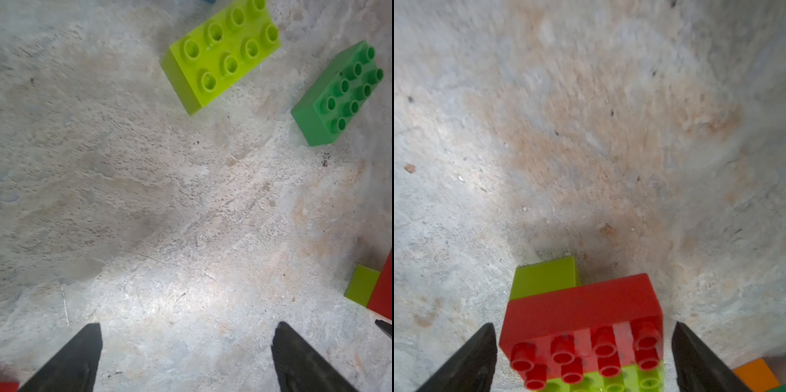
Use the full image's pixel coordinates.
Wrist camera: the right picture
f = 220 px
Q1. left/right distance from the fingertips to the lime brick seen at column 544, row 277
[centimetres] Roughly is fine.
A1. left 2

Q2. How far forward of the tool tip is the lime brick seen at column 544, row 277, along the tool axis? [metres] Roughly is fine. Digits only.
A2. 0.02

